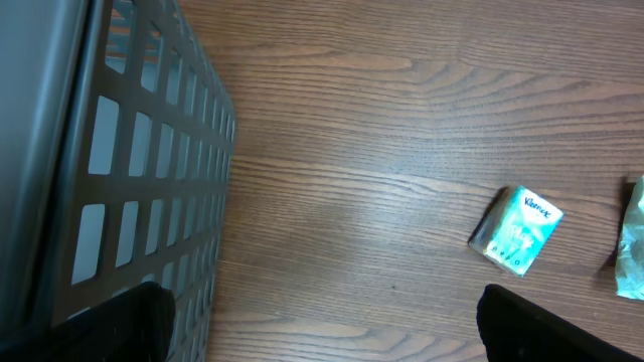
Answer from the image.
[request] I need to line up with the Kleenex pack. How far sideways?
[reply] 18.4 cm right to line up with the Kleenex pack.
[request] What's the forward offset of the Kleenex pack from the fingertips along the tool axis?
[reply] 18.6 cm in the pointing direction.
